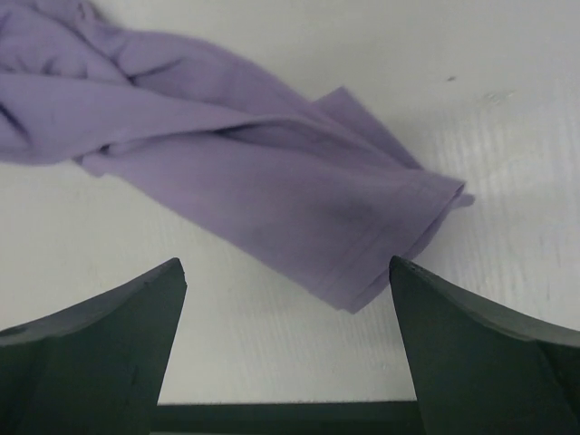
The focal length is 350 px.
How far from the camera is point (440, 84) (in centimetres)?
18.5

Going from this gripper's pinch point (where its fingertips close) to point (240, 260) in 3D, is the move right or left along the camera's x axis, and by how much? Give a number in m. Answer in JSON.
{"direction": "left", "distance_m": 0.032}

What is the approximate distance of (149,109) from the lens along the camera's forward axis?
0.22 meters

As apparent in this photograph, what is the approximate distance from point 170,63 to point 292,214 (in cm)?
12.6

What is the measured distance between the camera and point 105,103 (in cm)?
22.2

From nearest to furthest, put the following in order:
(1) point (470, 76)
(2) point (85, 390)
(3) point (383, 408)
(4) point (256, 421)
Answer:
(2) point (85, 390) < (1) point (470, 76) < (3) point (383, 408) < (4) point (256, 421)

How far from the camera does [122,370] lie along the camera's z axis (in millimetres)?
93

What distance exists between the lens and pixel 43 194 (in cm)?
27.4

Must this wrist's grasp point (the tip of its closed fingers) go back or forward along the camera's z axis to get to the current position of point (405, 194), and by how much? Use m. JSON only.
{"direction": "forward", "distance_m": 0.034}

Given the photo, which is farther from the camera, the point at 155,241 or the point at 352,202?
the point at 155,241

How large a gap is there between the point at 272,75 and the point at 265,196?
0.07 metres

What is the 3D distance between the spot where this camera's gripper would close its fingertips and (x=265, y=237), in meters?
0.07

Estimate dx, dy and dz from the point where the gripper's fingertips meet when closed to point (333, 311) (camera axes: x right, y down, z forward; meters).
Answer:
(0.027, 0.037, 0.070)

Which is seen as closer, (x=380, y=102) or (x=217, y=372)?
(x=380, y=102)

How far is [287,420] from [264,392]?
0.080ft

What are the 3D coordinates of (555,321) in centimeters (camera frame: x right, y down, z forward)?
(13.9, 5.2, 18.4)

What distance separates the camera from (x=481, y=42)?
177 mm

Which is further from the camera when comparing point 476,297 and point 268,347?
point 268,347

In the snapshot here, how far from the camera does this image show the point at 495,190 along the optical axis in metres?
0.18

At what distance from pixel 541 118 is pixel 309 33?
0.13m

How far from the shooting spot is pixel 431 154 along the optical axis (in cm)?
19.1

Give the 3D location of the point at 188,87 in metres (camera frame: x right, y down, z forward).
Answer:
(-0.066, -0.087, 0.226)

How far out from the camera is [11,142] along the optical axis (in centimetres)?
24.6

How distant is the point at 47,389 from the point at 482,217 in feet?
0.64

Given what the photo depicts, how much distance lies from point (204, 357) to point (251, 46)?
0.21m

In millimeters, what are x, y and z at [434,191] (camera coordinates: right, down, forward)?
(73, -16, 179)

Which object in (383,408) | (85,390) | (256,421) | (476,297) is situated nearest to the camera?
(85,390)
